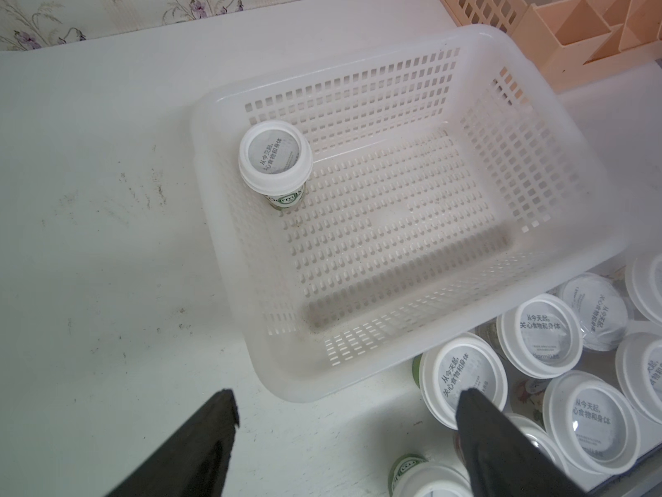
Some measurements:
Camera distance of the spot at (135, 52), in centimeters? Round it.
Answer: 41 cm
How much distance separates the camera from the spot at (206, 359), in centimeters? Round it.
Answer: 29 cm
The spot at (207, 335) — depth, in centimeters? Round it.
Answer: 30 cm
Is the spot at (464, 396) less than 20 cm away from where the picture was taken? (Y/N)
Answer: Y
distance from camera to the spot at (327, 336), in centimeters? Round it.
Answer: 29 cm
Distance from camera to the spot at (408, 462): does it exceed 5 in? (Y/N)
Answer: Y
